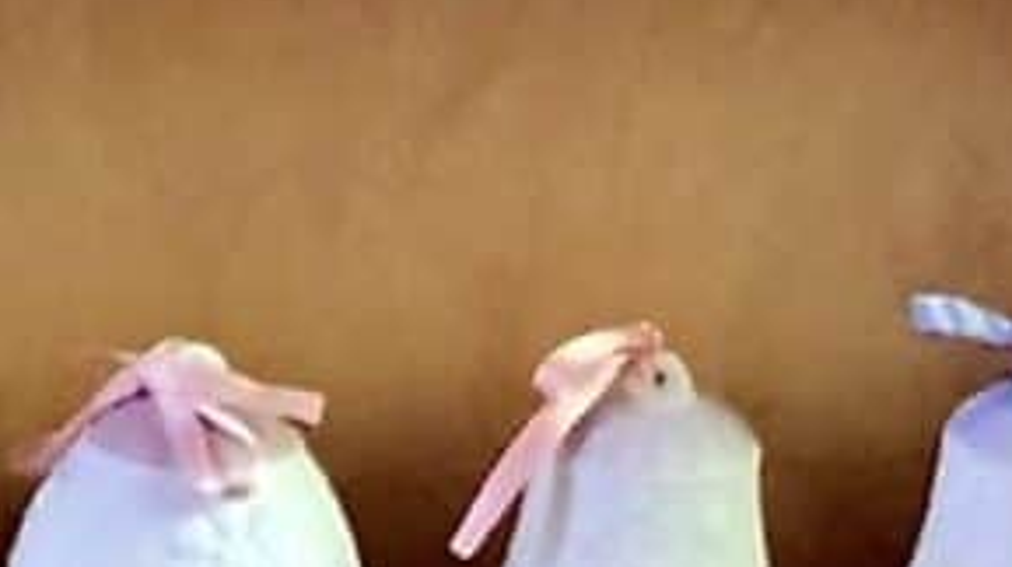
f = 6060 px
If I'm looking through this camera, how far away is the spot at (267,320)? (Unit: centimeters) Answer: 114.3 cm
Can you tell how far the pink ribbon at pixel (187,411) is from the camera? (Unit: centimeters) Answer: 108.1 cm
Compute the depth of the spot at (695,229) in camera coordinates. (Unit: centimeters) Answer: 113.9 cm
